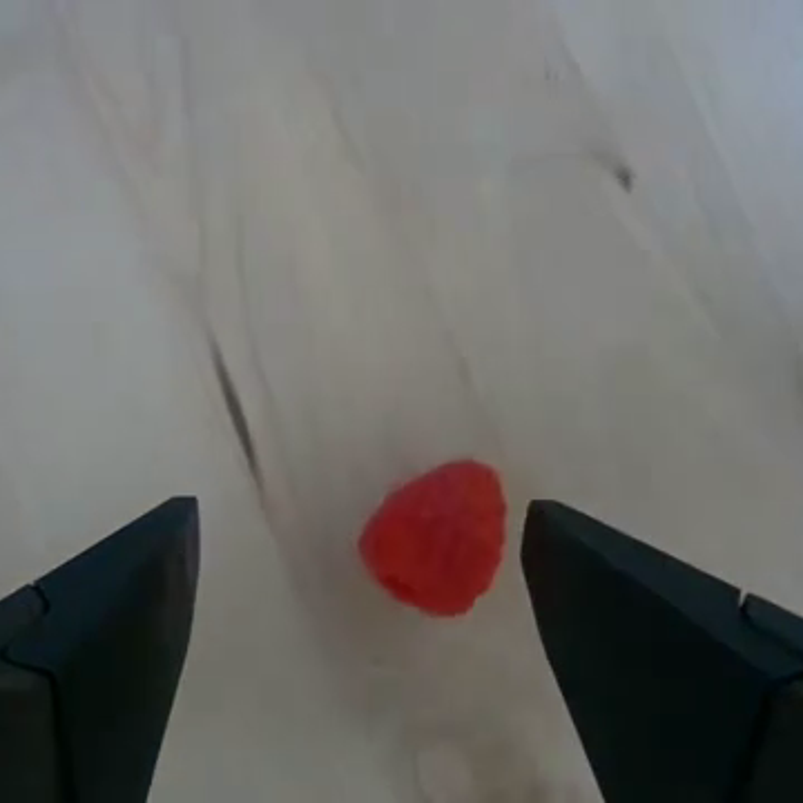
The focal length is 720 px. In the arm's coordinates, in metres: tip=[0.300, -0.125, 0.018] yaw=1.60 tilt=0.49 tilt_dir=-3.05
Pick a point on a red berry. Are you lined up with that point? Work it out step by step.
Red berry: at (433, 536)
Spot straight below the gripper: (361, 530)
Error right in the picture ≈ 0.012 m
Error up in the picture ≈ -0.001 m
Picture right, in the arm's axes = (cos(yaw), sin(yaw)) = (cos(1.60), sin(1.60)) = (-0.029, 1.000)
Picture up, in the arm's axes = (-sin(yaw), cos(yaw)) = (-1.000, -0.029)
Move = error right × picture right + error up × picture up = 0.012 × (-0.029, 1.000) + (-0.001) × (-1.000, -0.029) = (0.001, 0.012) m
Target = tip + move = (0.300, -0.125) + (0.001, 0.012) = (0.301, -0.113) m
Distance to move = √(0.001² + 0.012²) = 0.012 m
Lined up (within 0.02 m)? 0.012 < 0.02, so yes
